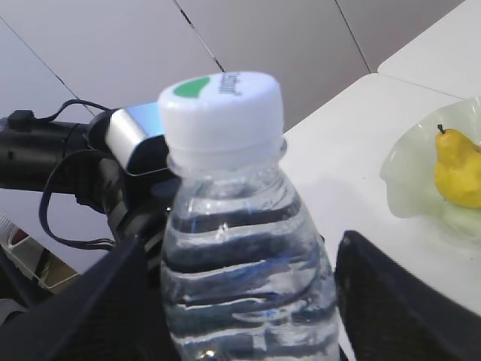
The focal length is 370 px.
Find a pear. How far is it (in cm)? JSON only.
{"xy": [458, 169], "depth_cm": 40.3}
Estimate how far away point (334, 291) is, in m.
0.121
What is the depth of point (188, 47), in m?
1.082
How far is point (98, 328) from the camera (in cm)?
8.4
